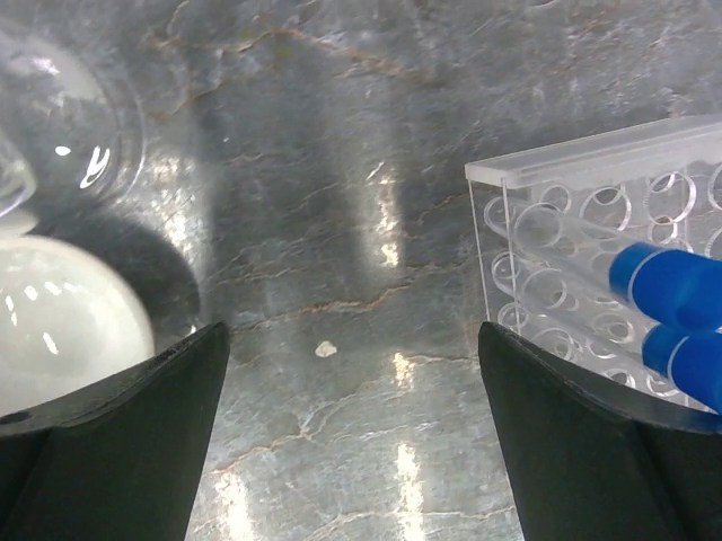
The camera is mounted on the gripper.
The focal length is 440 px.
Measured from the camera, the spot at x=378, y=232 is 14.9 cm away.
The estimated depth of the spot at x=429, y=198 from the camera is 14.7 cm.
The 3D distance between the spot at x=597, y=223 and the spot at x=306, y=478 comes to 14.5 cm.
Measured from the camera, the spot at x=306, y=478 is 17.3 cm away.
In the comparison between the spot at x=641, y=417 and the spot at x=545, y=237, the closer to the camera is the spot at x=641, y=417.
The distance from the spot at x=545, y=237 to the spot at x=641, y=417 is 8.6 cm.
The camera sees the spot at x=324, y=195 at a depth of 14.4 cm.
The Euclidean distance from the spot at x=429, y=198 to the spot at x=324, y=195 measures 3.5 cm.
